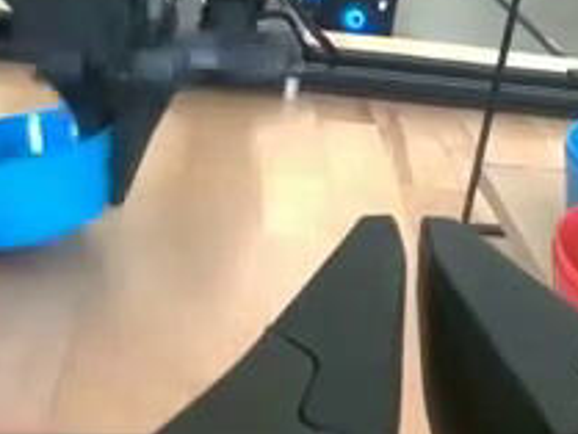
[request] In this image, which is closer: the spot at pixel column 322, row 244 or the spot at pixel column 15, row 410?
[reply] the spot at pixel column 15, row 410
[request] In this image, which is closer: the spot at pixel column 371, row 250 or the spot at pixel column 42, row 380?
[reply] the spot at pixel column 371, row 250
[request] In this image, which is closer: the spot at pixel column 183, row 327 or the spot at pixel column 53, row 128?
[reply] the spot at pixel column 183, row 327
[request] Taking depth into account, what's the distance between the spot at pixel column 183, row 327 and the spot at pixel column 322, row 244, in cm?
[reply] 11.7 cm
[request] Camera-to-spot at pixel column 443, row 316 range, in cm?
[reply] 8.9 cm
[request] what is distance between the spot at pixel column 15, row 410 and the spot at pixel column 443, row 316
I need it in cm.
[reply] 32.6 cm
